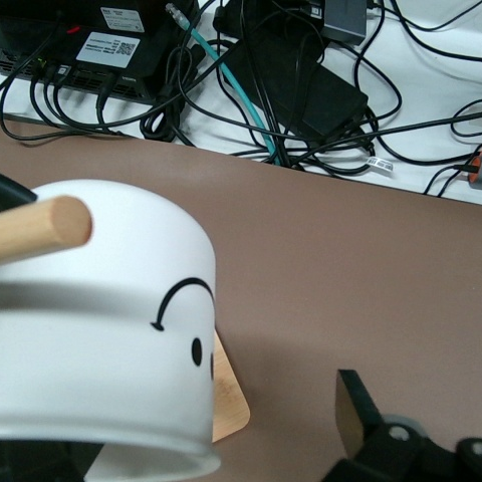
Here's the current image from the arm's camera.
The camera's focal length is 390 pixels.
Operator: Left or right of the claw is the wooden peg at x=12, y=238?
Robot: Left
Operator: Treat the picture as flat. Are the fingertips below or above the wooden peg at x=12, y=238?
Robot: Below
